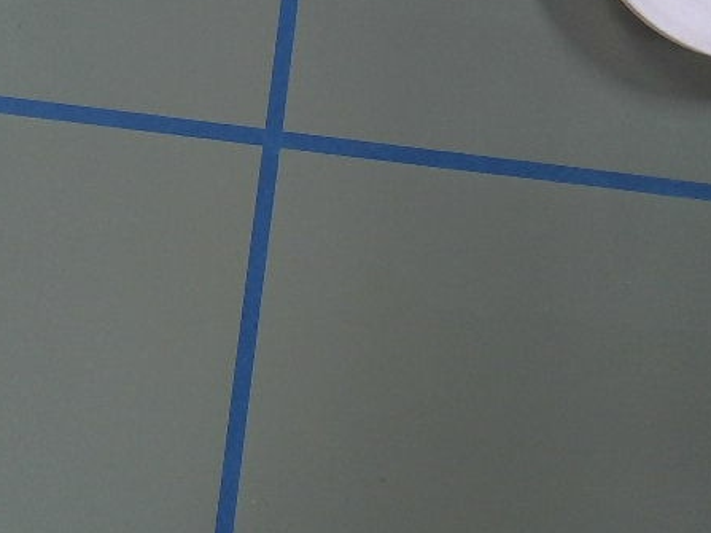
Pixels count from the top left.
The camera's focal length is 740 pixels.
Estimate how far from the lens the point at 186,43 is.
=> About 41.8 centimetres.
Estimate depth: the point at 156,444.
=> About 41.1 centimetres.
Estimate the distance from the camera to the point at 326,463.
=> About 41.9 centimetres.
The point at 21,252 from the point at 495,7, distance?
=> About 30.8 centimetres.
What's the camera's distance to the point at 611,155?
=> About 43.7 centimetres.
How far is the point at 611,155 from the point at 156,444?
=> About 30.8 centimetres.
